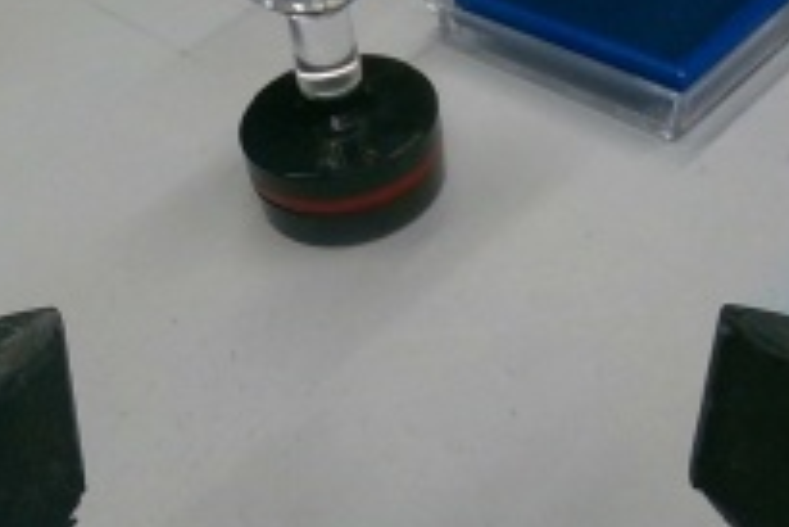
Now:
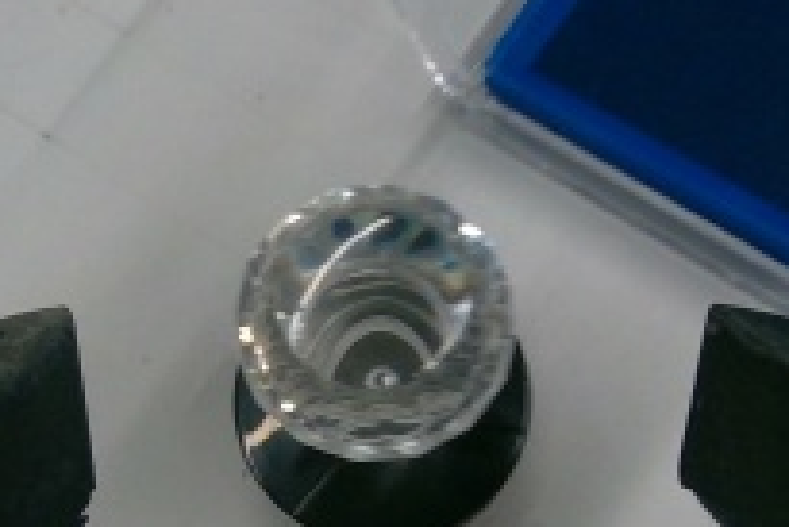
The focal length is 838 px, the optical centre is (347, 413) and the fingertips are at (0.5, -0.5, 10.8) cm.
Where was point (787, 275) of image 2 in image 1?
[642, 85]
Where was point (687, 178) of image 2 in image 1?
[578, 34]
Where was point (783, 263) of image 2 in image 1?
[637, 75]
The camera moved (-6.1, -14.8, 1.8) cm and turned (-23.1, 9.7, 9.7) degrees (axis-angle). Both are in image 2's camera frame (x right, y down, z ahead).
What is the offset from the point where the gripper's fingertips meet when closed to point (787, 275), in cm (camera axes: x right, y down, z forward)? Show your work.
In image 1: (642, 85)
Lens distortion: small
With the camera's turn undone = (642, 85) rotated by (23.1, -9.7, -9.7) degrees = (447, -429)
Disparity in y = -429 - 275 = -704 px
Pixels from centre = -429 - 413 = -842 px
Depth = (focal length · move down - pixels from centre · move ahead) / disparity = (838 · (-14.8) - (-842) · 1.8) / (-704) = (-12402.4 - (-1515.6)) / (-704) = -10886.8 / (-704) = 15.5 cm
Right of the camera = (x - centre x) · depth / focal length = (787 - 347) · 15.5 / 838 = 8.1 cm
Down from the camera = (y - centre y) · depth / focal length = (275 - 413) · 15.5 / 838 = -2.6 cm
Offset = (right, down, depth) - fingertips = (8.1, -2.6, 15.5) - (0.5, -0.5, 10.8) = (7.6, -2.1, 4.7) cm
Between the fingers? no
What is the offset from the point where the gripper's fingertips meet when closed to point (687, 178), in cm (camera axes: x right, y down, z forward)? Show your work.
In image 1: (578, 34)
Lens distortion: small
With the camera's turn undone = (578, 34) rotated by (23.1, -9.7, -9.7) degrees = (361, -512)
Disparity in y = -512 - 178 = -690 px
Pixels from centre = -512 - 413 = -925 px
Depth = (focal length · move down - pixels from centre · move ahead) / disparity = (838 · (-14.8) - (-925) · 1.8) / (-690) = (-12402.4 - (-1665)) / (-690) = -10737.4 / (-690) = 15.6 cm
Right of the camera = (x - centre x) · depth / focal length = (687 - 347) · 15.6 / 838 = 6.3 cm
Down from the camera = (y - centre y) · depth / focal length = (178 - 413) · 15.6 / 838 = -4.4 cm
Offset = (right, down, depth) - fingertips = (6.3, -4.4, 15.6) - (0.5, -0.5, 10.8) = (5.8, -3.9, 4.8) cm
Between the fingers? no
